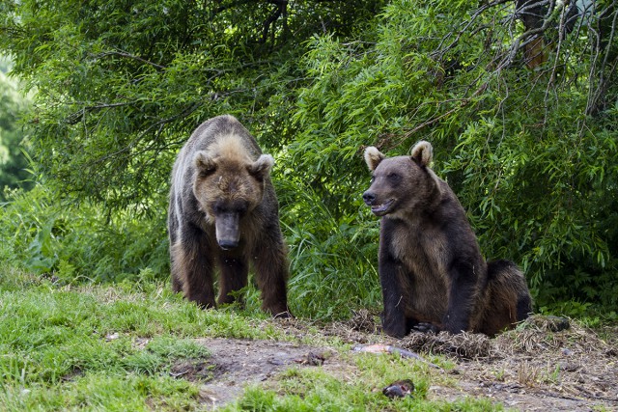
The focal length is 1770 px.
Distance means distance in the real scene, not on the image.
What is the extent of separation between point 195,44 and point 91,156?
200 centimetres

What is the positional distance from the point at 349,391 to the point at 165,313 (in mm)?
3570

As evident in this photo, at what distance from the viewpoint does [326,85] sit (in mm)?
17578

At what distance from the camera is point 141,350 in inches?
419

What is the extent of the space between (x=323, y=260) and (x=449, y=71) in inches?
99.7

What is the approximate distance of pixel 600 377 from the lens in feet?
37.9

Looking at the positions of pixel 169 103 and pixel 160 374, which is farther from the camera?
pixel 169 103

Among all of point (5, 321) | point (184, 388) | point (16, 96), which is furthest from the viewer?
point (16, 96)

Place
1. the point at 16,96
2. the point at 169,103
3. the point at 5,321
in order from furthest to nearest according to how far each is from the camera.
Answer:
the point at 16,96 > the point at 169,103 > the point at 5,321

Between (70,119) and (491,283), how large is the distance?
8.61 metres

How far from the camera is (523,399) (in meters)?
9.84

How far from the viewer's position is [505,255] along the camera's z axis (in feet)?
56.3

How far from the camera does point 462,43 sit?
16.0 meters

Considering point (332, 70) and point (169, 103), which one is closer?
point (332, 70)

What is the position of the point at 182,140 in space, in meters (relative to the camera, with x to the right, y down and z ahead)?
(-1.64, -0.85, 22.78)

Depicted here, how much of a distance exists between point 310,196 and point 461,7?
4.05 metres

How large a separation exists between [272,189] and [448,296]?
2568 mm

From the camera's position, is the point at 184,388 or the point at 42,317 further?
the point at 42,317

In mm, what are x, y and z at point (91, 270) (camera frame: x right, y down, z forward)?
(-2813, 836, 22844)

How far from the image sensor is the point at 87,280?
22.0 metres

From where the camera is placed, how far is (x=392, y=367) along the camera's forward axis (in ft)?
34.1

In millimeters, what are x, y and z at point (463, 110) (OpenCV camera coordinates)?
(1335, -829, 15328)

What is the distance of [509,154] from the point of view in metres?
14.1
